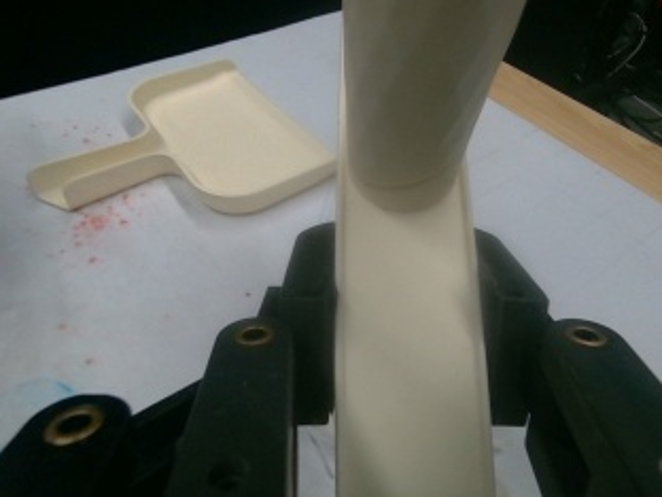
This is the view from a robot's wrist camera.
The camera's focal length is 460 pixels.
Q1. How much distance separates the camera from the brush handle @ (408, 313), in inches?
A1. Around 3.3 inches.

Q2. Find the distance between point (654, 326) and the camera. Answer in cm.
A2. Around 24.6 centimetres.

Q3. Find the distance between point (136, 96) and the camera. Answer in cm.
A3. Around 37.5 centimetres.

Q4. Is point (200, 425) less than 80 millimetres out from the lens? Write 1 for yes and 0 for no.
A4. 1

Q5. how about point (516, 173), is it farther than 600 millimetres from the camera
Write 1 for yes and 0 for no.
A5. 0

